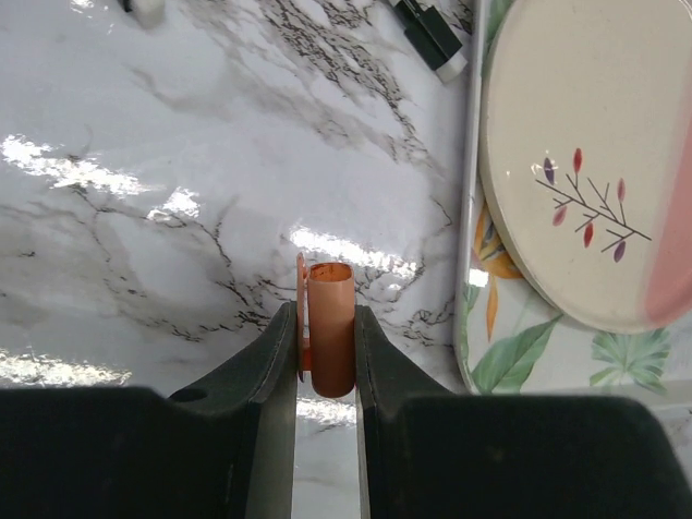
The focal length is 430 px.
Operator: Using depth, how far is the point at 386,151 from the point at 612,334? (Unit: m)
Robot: Just about 0.176m.
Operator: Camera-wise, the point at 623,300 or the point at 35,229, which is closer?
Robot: The point at 35,229 sits closer.
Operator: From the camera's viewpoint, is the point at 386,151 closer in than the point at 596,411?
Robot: no
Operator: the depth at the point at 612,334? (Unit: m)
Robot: I'd say 0.248m.
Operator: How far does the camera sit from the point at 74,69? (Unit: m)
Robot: It's roughly 0.145m from the lens.
